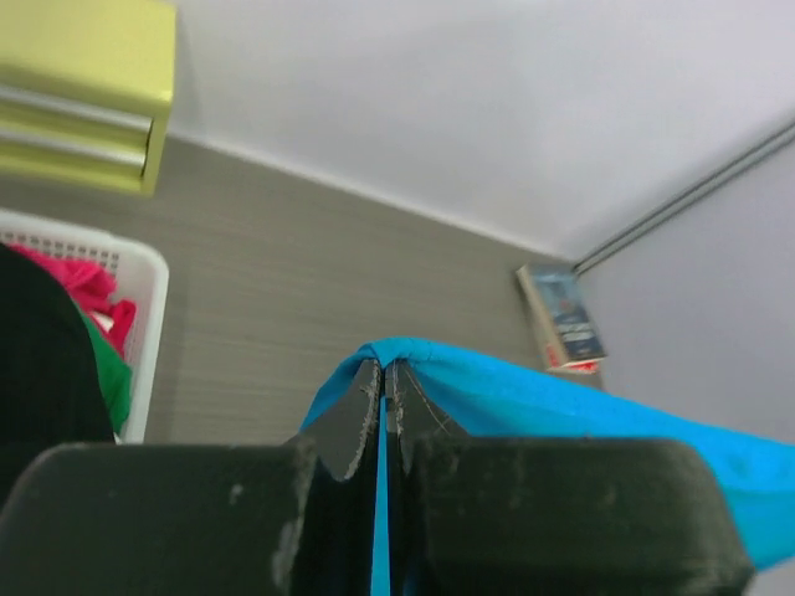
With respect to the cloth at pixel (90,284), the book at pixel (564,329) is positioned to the right in the frame.
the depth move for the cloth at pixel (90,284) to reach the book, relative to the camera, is farther
